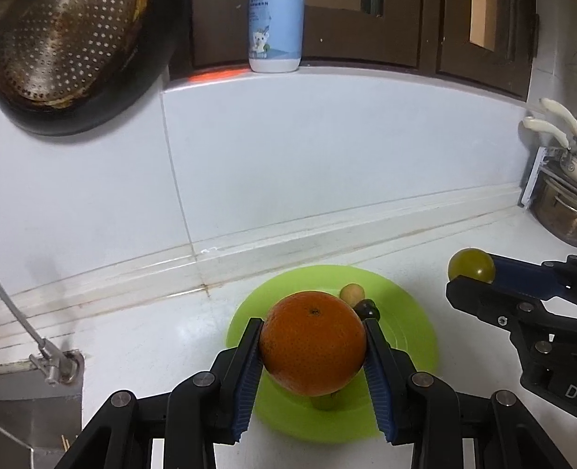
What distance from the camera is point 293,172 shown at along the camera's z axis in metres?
0.34

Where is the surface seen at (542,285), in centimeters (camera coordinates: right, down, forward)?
(13.2, 2.5, 10.4)

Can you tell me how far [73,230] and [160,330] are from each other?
162 mm

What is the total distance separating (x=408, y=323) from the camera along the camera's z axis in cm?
28.5

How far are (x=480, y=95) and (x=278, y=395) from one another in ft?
1.66

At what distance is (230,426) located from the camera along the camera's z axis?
6.1 cm

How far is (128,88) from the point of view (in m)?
0.20

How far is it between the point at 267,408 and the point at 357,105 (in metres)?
0.33

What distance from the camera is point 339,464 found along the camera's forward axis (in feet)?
0.60

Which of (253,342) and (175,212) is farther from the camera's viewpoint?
(175,212)

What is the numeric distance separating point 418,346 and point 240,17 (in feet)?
1.38

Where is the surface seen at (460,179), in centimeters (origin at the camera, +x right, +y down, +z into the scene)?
(30.4, -10.3, 44.1)

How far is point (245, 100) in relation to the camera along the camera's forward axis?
270 millimetres

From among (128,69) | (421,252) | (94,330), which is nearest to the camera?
(128,69)

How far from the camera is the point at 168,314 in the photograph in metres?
0.33

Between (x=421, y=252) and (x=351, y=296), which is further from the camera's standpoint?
(x=421, y=252)

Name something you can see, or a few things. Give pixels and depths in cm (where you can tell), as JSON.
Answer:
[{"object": "sink", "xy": [11, 412]}, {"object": "green plate", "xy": [409, 327], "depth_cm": 28.1}]

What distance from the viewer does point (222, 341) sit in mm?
297
